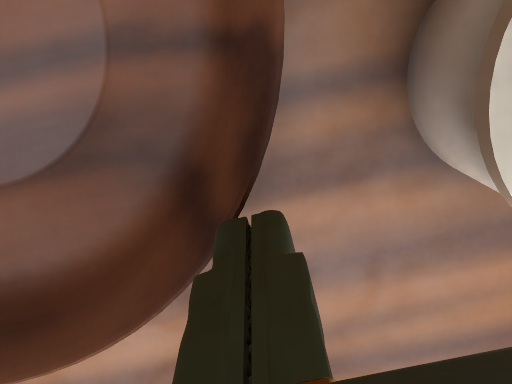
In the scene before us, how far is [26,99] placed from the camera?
192 millimetres

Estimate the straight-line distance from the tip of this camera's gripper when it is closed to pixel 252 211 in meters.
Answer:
0.07

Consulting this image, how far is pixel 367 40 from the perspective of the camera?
0.20 m

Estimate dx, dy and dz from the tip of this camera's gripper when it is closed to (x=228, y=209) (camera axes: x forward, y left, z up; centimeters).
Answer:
(0.8, 1.0, 1.0)

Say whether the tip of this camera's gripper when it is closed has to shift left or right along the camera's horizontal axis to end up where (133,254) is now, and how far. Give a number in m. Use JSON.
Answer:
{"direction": "left", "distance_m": 0.051}

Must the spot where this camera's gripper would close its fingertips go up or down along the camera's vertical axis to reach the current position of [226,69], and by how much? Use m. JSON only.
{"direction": "up", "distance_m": 0.061}

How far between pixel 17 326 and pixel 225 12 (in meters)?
0.15

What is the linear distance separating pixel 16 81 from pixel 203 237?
0.338 ft

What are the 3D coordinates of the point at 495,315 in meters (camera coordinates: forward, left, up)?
(0.241, -0.125, -0.064)

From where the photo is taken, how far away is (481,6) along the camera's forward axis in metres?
0.15

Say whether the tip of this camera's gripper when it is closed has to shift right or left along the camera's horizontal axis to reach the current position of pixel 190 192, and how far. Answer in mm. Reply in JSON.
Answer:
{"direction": "left", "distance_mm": 26}

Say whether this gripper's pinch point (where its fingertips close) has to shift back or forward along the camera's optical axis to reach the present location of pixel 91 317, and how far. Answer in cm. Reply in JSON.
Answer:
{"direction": "forward", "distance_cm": 3.0}

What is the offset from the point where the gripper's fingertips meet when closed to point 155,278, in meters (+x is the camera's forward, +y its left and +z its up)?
(0.024, 0.038, -0.017)

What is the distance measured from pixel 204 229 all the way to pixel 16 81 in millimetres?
101

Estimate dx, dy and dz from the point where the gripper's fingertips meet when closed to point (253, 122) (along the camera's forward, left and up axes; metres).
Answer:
(0.003, 0.001, 0.039)

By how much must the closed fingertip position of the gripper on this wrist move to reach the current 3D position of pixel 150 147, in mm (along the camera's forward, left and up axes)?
(39, 44, 34)

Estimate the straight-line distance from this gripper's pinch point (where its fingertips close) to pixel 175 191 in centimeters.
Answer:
5.2

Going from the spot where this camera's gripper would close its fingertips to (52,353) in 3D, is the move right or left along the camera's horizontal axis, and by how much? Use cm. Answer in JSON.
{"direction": "left", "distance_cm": 7.8}

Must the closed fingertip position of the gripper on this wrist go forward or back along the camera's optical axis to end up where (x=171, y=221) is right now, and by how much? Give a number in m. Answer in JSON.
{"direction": "forward", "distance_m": 0.033}

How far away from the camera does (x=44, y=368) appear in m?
0.17
